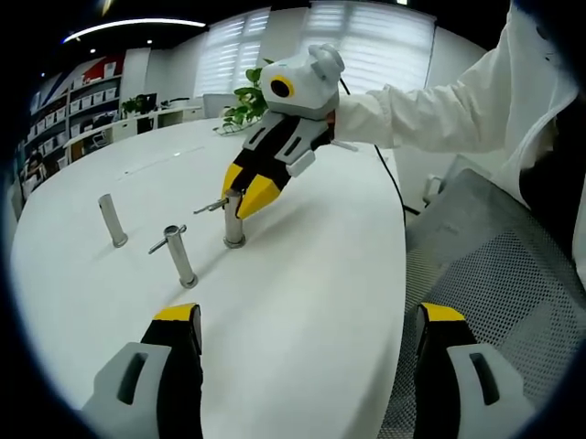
Quick one: depth of pixel (226, 163)? [cm] 41.0 centimeters
From where the camera is, is pixel (175, 128) the more distant one compared to pixel (299, 189)? Yes
What's the distance from my viewpoint to pixel (355, 108)? [cm] 20.4 centimeters
Compared with pixel (245, 110), is pixel (434, 315) farther from the camera? No
Please tell me the depth of pixel (352, 73) as seen from the camera. [cm] 178.8 centimeters
How far apart, point to point, are pixel (355, 108) and pixel (245, 110)? [cm] 64.5 centimeters
